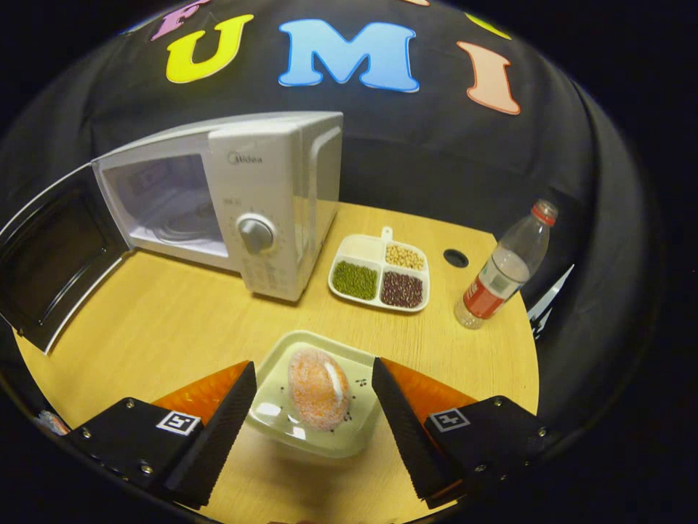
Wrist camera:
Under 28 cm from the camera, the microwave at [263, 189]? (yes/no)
Yes
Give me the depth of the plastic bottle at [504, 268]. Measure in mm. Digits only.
234
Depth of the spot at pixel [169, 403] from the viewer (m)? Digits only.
0.063
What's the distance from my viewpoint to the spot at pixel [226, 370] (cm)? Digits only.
11.1
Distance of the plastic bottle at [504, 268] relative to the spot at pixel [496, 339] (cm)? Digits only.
14.5
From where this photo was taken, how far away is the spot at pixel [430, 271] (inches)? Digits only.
15.9
